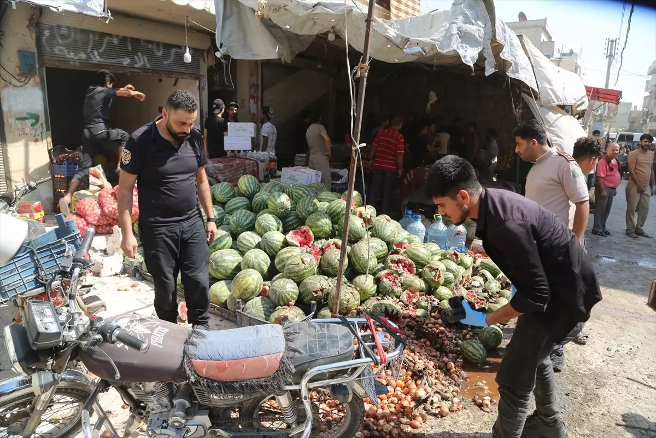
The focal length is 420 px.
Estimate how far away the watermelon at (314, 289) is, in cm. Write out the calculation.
Opposite edges: (298, 286), (330, 286)
Real size: about 31.5 cm
Apparent size = 330 - 298 = 32 px
Depth = focal length * real size / apparent size = 420 * 31.5 / 32 = 413.4 cm
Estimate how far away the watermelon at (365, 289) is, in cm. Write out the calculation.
Opposite edges: (359, 275), (371, 296)
Real size: about 26.1 cm
Apparent size = sqrt((371 - 359)^2 + (296 - 275)^2) = 24 px
Depth = focal length * real size / apparent size = 420 * 26.1 / 24 = 456.8 cm
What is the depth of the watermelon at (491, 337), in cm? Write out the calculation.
Opposite edges: (477, 337), (503, 337)
Real size: about 24.8 cm
Apparent size = 503 - 477 = 26 px
Depth = focal length * real size / apparent size = 420 * 24.8 / 26 = 400.6 cm
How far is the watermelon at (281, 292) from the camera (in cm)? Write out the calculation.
Opposite edges: (268, 292), (298, 292)
Real size: about 29.5 cm
Apparent size = 298 - 268 = 30 px
Depth = focal length * real size / apparent size = 420 * 29.5 / 30 = 413.0 cm
